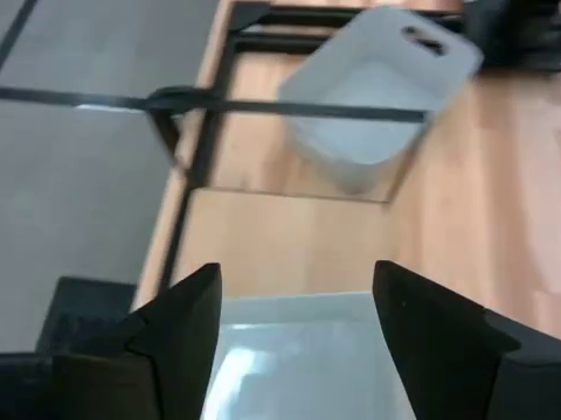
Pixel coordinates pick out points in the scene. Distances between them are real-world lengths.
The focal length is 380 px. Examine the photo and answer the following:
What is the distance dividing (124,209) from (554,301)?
1.299 m

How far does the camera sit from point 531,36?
1.532 ft

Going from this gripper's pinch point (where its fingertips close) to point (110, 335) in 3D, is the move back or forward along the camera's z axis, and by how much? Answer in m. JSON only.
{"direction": "back", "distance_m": 0.046}

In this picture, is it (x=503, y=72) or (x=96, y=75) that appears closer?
(x=503, y=72)

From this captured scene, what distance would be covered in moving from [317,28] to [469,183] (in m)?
0.300

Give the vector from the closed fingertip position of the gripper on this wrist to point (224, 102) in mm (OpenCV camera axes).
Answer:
(-45, -98, 163)

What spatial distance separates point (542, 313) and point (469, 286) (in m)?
0.070

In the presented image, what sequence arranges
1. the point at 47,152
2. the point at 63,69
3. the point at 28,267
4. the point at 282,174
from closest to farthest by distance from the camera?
1. the point at 282,174
2. the point at 28,267
3. the point at 47,152
4. the point at 63,69

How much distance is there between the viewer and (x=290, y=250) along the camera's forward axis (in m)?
0.367

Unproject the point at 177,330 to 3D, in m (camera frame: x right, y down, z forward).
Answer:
(-0.019, 0.022, 0.067)

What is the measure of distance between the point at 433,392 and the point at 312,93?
0.432 meters

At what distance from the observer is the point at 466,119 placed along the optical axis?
0.476m

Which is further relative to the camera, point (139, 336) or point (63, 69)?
point (63, 69)

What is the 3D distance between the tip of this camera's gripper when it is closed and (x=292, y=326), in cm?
24.4

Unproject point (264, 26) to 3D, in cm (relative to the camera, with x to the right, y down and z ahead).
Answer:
(-2.4, -26.5, 54.5)

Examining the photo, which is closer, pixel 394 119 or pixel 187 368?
pixel 187 368

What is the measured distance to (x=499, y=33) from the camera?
19.14 inches

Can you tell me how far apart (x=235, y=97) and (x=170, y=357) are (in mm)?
473

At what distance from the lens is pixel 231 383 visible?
1.052 ft

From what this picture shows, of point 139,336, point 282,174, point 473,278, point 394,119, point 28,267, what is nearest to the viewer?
point 139,336

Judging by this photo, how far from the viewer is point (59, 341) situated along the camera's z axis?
0.638 m

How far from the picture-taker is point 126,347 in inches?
2.32

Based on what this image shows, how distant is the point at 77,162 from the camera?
1459 millimetres

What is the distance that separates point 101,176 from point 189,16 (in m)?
0.929

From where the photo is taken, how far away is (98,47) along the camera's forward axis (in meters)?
1.754

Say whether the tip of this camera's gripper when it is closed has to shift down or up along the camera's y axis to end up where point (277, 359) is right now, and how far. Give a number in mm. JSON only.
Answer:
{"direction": "down", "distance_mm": 110}

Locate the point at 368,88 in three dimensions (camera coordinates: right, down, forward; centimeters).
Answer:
(11.4, -15.9, 50.0)
